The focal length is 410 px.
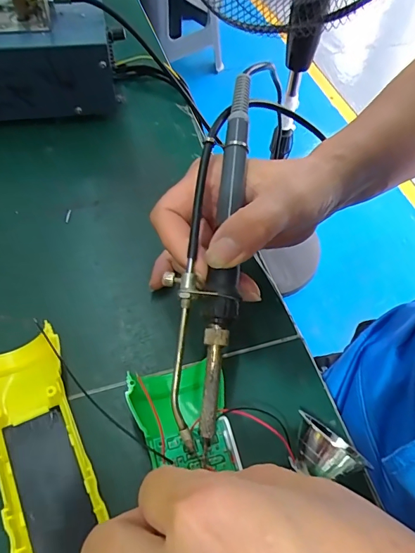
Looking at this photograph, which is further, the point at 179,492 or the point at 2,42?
the point at 2,42

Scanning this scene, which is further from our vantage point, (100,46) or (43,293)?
(100,46)

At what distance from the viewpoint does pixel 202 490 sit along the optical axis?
125 mm

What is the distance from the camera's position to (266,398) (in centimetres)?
24.6

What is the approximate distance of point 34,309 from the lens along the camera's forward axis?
26.9 centimetres

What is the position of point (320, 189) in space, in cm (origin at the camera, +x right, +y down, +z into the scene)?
(6.8, -5.2, 24.6)

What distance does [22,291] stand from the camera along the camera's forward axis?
0.917 feet

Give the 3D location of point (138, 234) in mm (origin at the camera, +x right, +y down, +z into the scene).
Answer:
(-53, -33, 318)

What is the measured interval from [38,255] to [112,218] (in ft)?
0.204

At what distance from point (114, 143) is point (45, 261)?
13.7 centimetres

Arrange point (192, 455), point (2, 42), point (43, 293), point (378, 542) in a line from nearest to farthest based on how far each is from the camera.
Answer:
point (378, 542)
point (192, 455)
point (43, 293)
point (2, 42)

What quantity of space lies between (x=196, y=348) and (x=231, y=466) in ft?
0.252

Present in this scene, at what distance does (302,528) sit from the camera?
11.4 cm

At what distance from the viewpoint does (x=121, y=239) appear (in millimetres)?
311

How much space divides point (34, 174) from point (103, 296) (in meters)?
0.138

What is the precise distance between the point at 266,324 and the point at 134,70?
12.16 inches

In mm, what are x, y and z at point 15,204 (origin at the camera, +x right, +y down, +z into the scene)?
(-150, -56, 319)

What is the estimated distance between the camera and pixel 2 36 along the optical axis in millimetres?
321

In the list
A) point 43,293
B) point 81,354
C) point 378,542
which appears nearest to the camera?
point 378,542

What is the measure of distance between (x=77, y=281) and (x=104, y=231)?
1.87 inches

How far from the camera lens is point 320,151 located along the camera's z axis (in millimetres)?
267

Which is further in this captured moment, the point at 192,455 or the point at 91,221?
the point at 91,221

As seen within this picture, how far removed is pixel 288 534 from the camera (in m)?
0.113
